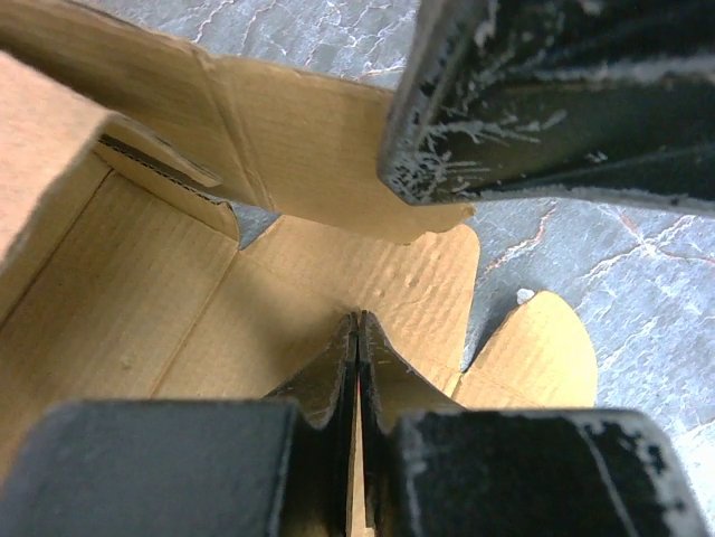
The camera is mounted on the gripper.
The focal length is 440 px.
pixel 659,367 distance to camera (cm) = 16.6
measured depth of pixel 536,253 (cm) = 16.6
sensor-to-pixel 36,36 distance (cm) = 7.3
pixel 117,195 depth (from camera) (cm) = 15.5
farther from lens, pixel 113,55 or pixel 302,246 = pixel 302,246
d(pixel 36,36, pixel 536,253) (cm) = 15.6
